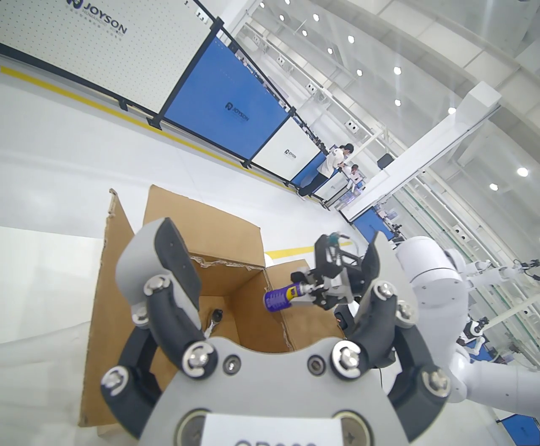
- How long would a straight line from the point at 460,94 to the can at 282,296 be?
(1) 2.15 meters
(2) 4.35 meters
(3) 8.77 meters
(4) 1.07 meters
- 3
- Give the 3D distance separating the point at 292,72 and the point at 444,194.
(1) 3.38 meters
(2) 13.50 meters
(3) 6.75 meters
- 3
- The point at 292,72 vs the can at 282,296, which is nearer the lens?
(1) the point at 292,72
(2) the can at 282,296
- 2
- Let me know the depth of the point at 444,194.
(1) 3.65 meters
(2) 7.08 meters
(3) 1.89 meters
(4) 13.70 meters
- 2
